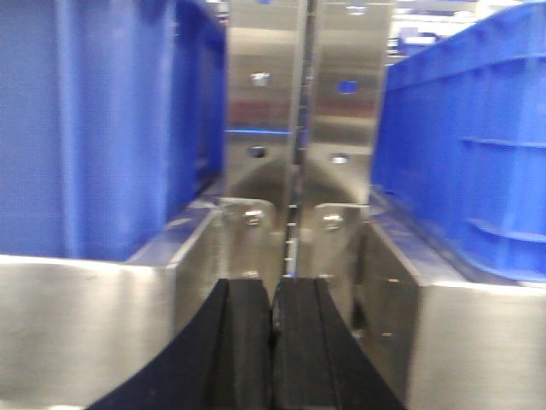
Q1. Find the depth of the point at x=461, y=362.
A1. 8.0 in

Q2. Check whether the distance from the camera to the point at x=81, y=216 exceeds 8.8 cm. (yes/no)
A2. yes

